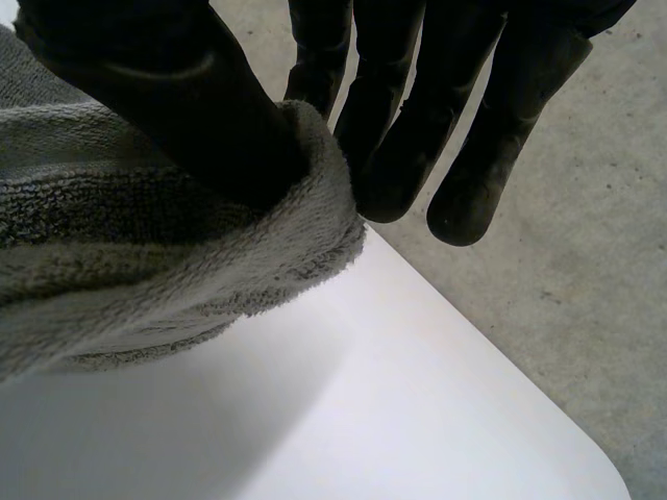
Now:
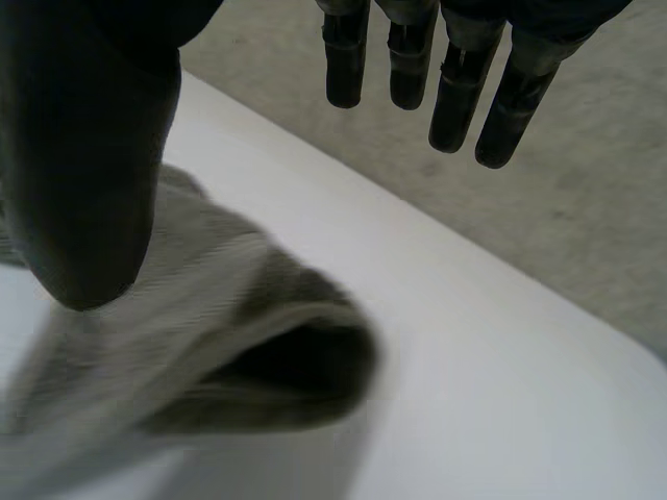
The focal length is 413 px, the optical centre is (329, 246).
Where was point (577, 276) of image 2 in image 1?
[551, 363]
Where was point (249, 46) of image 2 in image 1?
[259, 40]
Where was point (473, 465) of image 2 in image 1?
out of view
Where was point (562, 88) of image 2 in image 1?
[578, 164]
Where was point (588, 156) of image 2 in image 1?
[589, 242]
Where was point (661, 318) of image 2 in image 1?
[628, 426]
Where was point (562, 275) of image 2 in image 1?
[536, 358]
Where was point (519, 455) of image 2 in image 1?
out of view
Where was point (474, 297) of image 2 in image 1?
[443, 370]
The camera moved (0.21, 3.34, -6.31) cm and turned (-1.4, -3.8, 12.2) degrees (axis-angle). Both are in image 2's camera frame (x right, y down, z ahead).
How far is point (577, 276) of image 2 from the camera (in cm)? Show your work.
Same point in image 1: (551, 363)
Lens distortion: small
With the camera's turn undone = (551, 363) rotated by (1.4, 3.8, -12.2) degrees = (606, 303)
Disparity in x = 606 - 577 = 29 px
Pixels from centre = 606 - 329 = 277 px
Depth = (focal length * move right - pixels from centre * move ahead) / disparity = (413 * 0.21 - 277 * (-6.31)) / 29 = (86.73 - (-1747.87)) / 29 = 1834.6 / 29 = 63.3 cm
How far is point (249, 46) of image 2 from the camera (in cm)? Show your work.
Same point in image 1: (259, 40)
Lens distortion: small
With the camera's turn undone = (259, 40) rotated by (1.4, 3.8, -12.2) degrees = (243, 47)
Disparity in x = 243 - 249 = -6 px, too small to triangulate
Estimated depth ~ 74.3 cm
